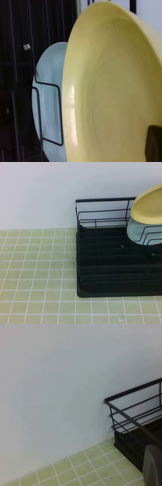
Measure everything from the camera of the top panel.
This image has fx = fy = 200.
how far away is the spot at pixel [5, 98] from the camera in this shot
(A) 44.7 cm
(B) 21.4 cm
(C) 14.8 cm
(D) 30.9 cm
D
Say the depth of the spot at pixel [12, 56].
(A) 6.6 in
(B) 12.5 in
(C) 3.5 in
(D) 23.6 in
B
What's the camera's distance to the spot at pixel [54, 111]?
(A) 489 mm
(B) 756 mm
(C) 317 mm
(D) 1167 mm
C
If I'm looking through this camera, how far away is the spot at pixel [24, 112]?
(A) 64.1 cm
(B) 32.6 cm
B
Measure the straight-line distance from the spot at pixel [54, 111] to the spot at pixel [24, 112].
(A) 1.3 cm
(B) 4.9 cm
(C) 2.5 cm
B
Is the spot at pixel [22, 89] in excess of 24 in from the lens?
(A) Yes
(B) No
B
